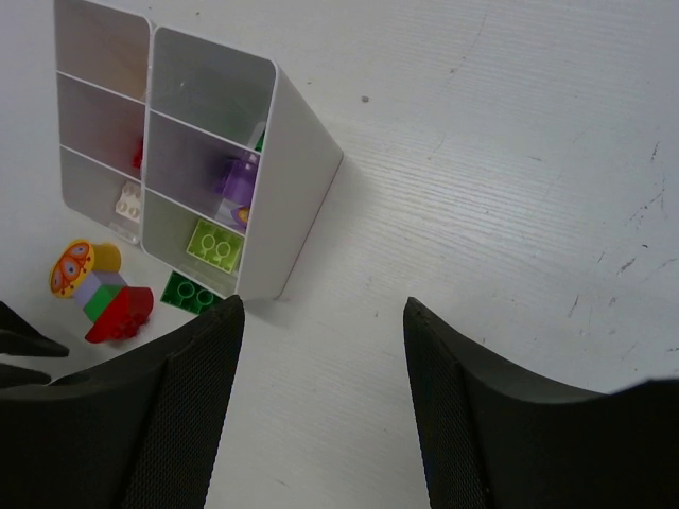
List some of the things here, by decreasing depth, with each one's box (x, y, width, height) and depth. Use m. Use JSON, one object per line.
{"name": "white toy brick", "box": [116, 181, 26, 43], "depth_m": 0.386}
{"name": "yellow toy block", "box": [50, 240, 71, 58], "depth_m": 0.386}
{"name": "purple toy block", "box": [74, 271, 53, 37], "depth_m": 0.381}
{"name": "green toy block", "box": [84, 285, 39, 37], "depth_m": 0.375}
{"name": "red toy block", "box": [85, 286, 69, 58], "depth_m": 0.369}
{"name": "green toy block", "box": [187, 220, 57, 54], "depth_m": 0.353}
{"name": "green toy block", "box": [160, 271, 62, 44], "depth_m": 0.339}
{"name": "white divided storage bin", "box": [55, 0, 288, 299], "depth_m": 0.277}

